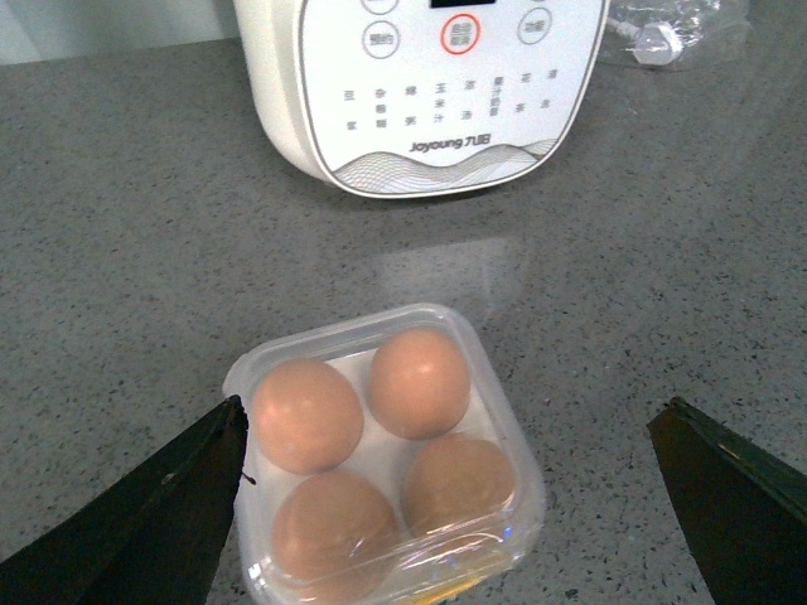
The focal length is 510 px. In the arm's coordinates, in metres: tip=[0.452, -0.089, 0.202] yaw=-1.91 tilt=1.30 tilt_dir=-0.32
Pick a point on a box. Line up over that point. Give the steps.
Box: at (430, 567)
Going straight down, the gripper lands at: (439, 551)
Offset right in the picture ≈ -0.003 m
Offset up in the picture ≈ -0.002 m
Picture right, in the arm's axes = (cos(yaw), sin(yaw)) = (cos(-1.91), sin(-1.91)) = (-0.333, -0.943)
Picture up, in the arm's axes = (-sin(yaw), cos(yaw)) = (0.943, -0.333)
Move = offset right · picture right + offset up · picture up = -0.003 · (-0.333, -0.943) + (-0.002) · (0.943, -0.333) = (-0.001, 0.003) m
New position = tip + move = (0.452, -0.089) + (-0.001, 0.003) = (0.451, -0.086) m
Length of the move = √((-0.001)² + 0.003²) = 0.003 m
Already lined up (within 0.02 m)? 0.003 < 0.02, so yes
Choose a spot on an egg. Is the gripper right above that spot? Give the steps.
Egg: at (307, 409)
Going straight down, the gripper lands at: (439, 551)
Offset right in the picture ≈ -0.045 m
Offset up in the picture ≈ 0.040 m
Picture right, in the arm's axes = (cos(yaw), sin(yaw)) = (cos(-1.91), sin(-1.91)) = (-0.333, -0.943)
Picture up, in the arm's axes = (-sin(yaw), cos(yaw)) = (0.943, -0.333)
Move = offset right · picture right + offset up · picture up = -0.045 · (-0.333, -0.943) + 0.040 · (0.943, -0.333) = (0.053, 0.029) m
New position = tip + move = (0.452, -0.089) + (0.053, 0.029) = (0.505, -0.060) m
Length of the move = √(0.053² + 0.029²) = 0.060 m
Lined up (within 0.02 m)? 0.060 ≥ 0.02, so no
